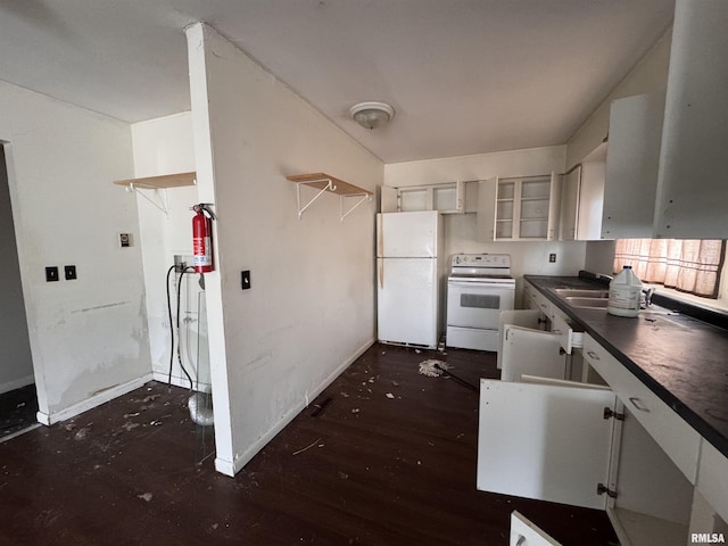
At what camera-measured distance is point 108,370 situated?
2420mm

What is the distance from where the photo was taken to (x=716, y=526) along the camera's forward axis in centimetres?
77

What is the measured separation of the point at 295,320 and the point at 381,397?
96cm

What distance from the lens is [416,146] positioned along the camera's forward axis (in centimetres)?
320

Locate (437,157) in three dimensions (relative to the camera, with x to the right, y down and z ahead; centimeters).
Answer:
(89, -140, 366)

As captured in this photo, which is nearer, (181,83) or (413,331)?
(181,83)

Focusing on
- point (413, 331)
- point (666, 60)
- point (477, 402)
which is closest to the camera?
point (666, 60)

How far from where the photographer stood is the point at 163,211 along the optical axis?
2.52 meters

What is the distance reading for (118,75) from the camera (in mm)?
1776

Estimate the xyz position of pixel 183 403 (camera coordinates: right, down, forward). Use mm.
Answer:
(-1414, 1022, 2371)

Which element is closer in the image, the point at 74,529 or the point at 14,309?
the point at 74,529

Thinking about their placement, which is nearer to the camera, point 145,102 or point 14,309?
point 145,102

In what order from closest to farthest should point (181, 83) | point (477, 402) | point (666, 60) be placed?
point (666, 60) < point (181, 83) < point (477, 402)

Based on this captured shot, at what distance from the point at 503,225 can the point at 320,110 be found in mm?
2384

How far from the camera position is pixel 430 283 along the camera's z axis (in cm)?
336

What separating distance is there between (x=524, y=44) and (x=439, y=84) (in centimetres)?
52

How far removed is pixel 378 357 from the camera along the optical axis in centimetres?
326

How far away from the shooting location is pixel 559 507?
1427 mm

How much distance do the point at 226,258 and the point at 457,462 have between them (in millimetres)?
1703

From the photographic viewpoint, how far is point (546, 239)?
10.3 feet

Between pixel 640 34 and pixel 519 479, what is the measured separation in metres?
2.22

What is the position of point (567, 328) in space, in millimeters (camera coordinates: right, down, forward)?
(1148, 312, 1709)

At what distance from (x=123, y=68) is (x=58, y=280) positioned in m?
1.48
